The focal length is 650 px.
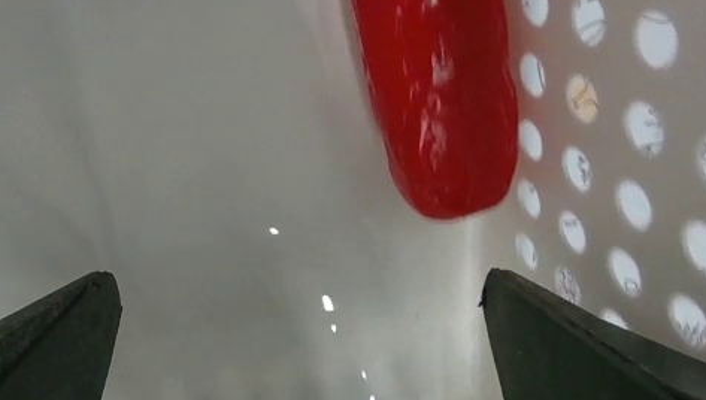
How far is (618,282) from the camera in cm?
13.3

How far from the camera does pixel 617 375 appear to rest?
89 millimetres

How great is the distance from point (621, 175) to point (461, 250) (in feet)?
0.205

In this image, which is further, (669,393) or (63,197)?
(63,197)

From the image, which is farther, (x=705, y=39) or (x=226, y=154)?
(x=226, y=154)

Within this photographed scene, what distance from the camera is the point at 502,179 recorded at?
0.150 metres

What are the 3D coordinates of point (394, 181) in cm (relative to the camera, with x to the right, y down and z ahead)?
(0.9, -0.4, 15.2)

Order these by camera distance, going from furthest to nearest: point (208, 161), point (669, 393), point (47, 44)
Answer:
1. point (208, 161)
2. point (47, 44)
3. point (669, 393)

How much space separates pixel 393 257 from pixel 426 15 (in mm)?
69

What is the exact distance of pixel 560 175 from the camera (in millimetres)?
141

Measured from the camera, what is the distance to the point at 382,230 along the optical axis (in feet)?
0.554

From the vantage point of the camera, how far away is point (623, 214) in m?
0.126

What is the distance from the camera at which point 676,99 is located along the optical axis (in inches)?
4.22

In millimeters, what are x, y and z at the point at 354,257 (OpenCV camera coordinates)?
(0, 15, 170)

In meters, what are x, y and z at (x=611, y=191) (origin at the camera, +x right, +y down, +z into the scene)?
(0.049, -0.002, 0.128)

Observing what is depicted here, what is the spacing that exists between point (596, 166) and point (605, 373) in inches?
1.95

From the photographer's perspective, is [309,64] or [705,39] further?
[309,64]

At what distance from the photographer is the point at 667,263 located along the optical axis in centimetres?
12.0

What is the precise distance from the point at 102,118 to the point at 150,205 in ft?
0.076

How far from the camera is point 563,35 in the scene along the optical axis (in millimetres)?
127

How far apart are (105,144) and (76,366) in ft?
0.154

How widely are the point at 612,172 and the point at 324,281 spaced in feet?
0.252

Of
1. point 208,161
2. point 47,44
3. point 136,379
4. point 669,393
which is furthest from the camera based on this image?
point 136,379
